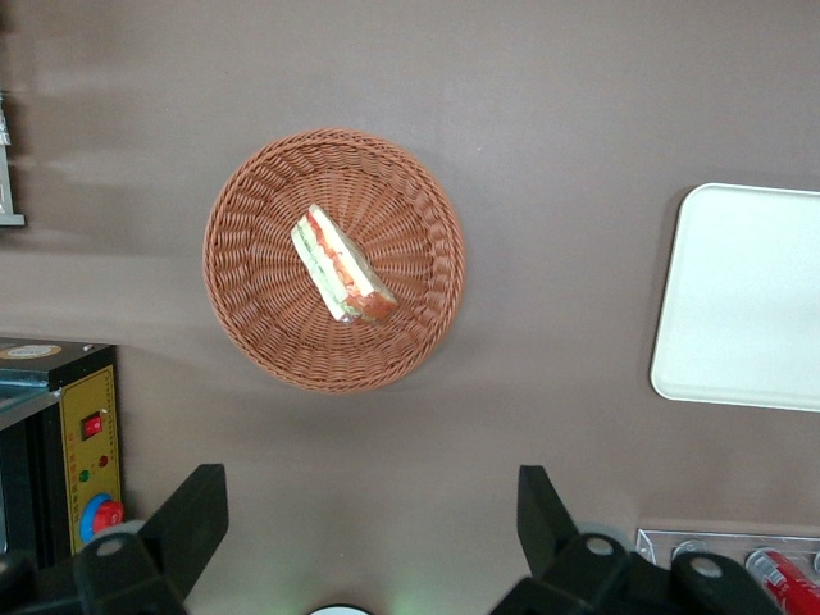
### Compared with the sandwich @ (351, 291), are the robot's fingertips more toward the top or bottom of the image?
The robot's fingertips are nearer the bottom of the image than the sandwich @ (351, 291).

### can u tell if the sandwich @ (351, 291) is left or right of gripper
Left, that's it.

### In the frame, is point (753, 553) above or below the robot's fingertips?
In the frame, point (753, 553) is below the robot's fingertips.

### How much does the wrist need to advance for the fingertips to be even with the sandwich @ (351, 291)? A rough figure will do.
The sandwich @ (351, 291) is 33 cm ahead.

